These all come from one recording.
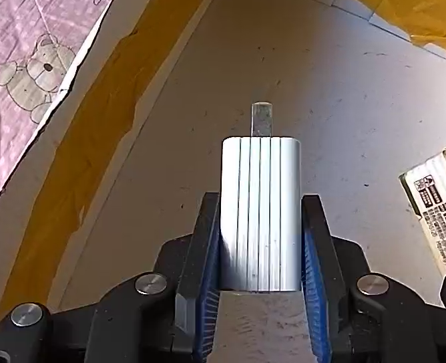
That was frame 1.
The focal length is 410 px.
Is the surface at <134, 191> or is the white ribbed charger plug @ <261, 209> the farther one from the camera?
the surface at <134, 191>
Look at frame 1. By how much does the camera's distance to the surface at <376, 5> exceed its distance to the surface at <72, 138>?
about 12.8cm
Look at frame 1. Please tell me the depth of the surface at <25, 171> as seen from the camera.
about 12.2cm
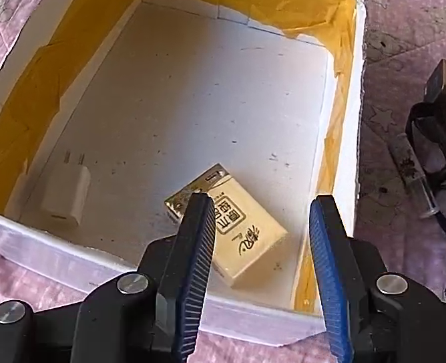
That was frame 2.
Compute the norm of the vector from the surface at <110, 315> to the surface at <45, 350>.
about 1.7cm
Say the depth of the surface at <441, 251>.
about 31.5cm
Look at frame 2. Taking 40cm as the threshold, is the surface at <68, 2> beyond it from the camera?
no
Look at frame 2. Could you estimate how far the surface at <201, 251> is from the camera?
about 10.3cm
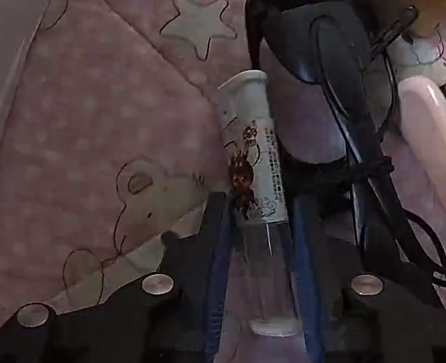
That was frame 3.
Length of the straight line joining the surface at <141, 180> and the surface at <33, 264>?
about 4.6cm
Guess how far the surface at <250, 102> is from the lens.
about 12.5cm
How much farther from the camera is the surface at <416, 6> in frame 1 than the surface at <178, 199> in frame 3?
14.3cm
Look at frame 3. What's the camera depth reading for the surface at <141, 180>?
about 13.2cm
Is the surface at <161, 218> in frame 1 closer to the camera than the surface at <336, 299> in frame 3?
no
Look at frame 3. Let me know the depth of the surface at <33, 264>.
about 12.1cm
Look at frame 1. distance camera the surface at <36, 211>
about 14.7cm
